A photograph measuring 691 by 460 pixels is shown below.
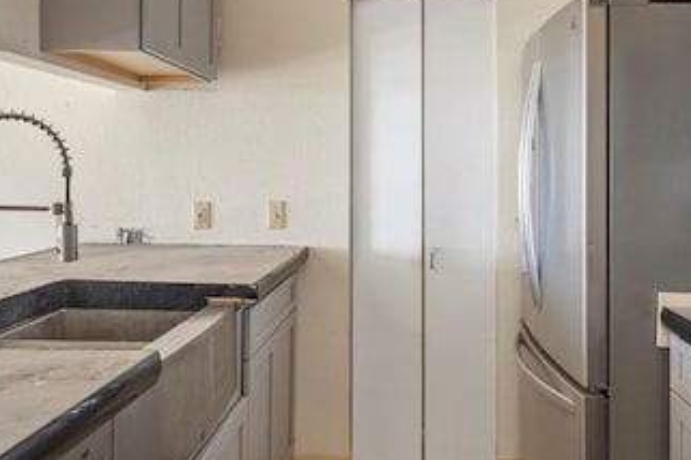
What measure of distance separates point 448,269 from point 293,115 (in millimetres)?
913

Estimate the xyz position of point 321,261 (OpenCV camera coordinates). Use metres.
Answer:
(-0.09, 0.12, 2.83)

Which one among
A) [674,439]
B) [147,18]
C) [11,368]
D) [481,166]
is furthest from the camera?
[481,166]

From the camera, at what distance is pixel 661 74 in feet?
5.39

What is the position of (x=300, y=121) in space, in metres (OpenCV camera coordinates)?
(-0.18, -0.46, 2.80)

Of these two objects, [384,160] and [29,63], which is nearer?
[29,63]

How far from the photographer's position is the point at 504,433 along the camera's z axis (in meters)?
2.78

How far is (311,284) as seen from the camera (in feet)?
9.33

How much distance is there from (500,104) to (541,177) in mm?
790

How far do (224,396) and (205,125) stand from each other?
1364 millimetres

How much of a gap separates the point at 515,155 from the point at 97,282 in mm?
1610

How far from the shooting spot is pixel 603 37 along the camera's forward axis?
1647 mm

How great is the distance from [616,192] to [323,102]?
142 cm

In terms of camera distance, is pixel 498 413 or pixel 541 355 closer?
pixel 541 355

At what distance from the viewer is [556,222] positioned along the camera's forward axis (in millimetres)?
1868

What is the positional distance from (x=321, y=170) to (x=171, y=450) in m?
1.59

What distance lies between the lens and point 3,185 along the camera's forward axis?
2868 millimetres

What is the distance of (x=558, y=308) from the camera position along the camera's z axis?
1.91 meters

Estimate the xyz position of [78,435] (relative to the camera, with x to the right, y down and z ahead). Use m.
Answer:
(-0.35, 0.27, 0.94)

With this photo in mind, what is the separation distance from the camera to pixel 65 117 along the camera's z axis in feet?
9.32

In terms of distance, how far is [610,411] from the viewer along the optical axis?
173 cm

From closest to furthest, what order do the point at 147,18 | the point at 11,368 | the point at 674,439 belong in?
the point at 11,368 → the point at 674,439 → the point at 147,18

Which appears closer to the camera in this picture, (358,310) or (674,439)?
(674,439)
